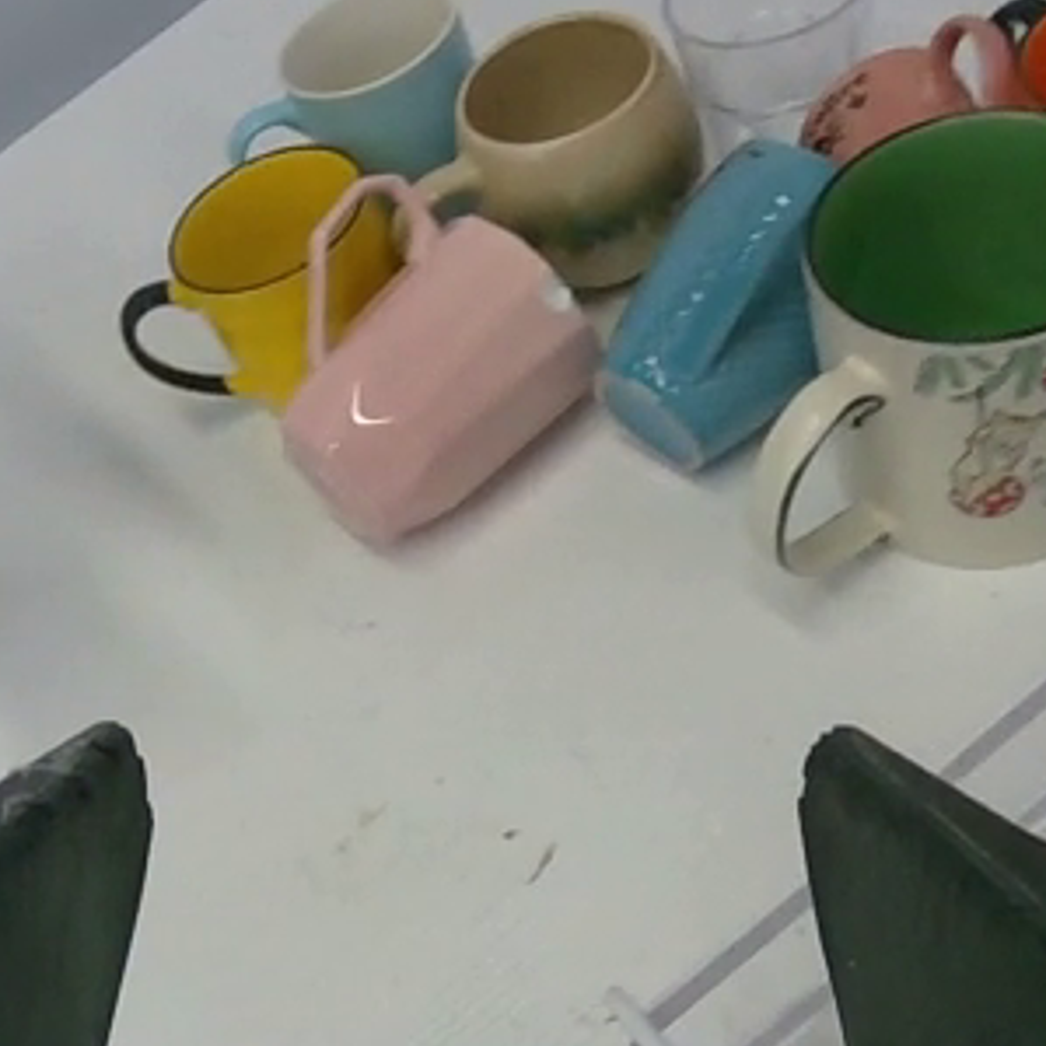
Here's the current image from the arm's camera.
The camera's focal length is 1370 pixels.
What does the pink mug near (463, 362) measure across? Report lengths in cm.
about 11.6 cm
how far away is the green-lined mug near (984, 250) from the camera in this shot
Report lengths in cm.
about 45.0 cm
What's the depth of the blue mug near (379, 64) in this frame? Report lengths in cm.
about 60.3 cm
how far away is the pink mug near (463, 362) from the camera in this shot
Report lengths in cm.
about 49.6 cm
